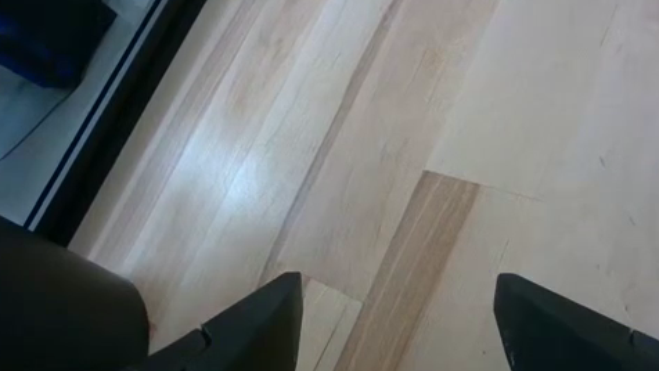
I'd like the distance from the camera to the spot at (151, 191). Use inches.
Approx. 9.5 in.

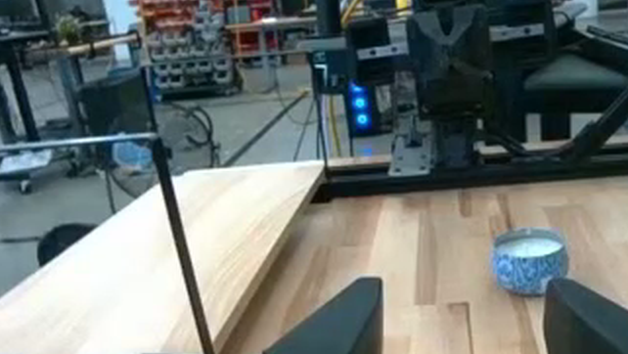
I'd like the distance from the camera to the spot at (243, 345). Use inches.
Approx. 15.3 in.

